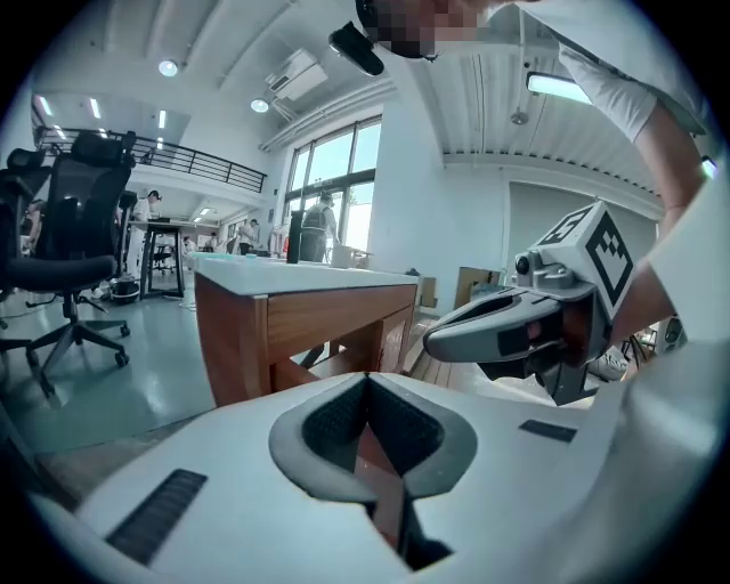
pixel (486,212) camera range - 242.6 centimeters
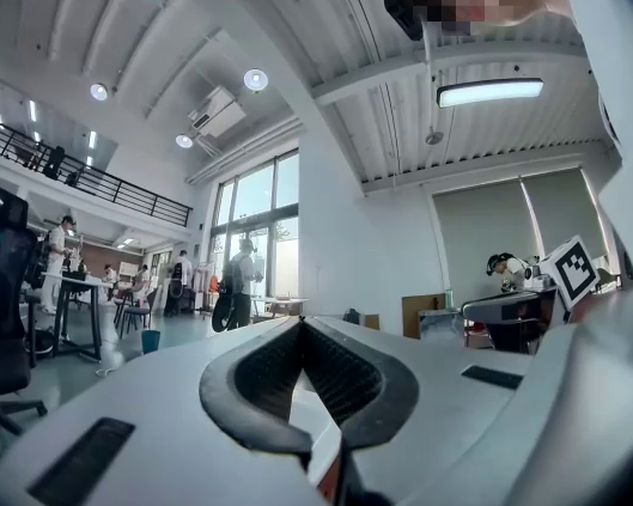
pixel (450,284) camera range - 251.5 centimeters
